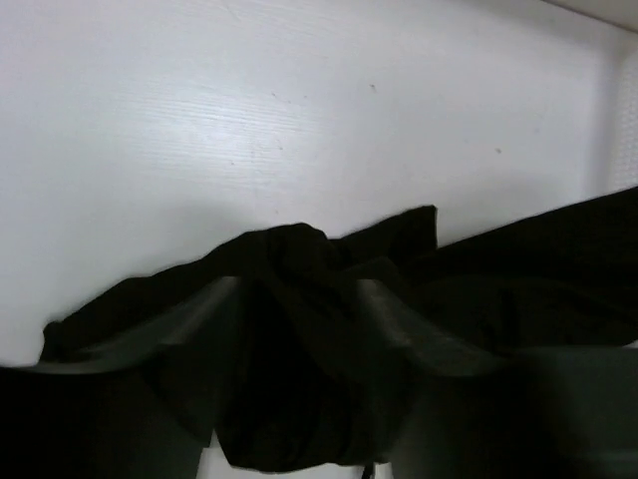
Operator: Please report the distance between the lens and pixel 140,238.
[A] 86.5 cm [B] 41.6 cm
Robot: B
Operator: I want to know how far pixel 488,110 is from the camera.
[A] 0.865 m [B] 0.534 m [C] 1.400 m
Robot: B
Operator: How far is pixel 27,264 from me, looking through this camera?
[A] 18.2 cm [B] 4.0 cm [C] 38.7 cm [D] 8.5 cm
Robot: C
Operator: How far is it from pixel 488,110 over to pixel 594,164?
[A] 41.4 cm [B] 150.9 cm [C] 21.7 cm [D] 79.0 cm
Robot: C
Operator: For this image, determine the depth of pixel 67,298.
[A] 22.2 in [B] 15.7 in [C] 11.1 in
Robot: B
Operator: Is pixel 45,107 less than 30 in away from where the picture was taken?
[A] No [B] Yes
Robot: B
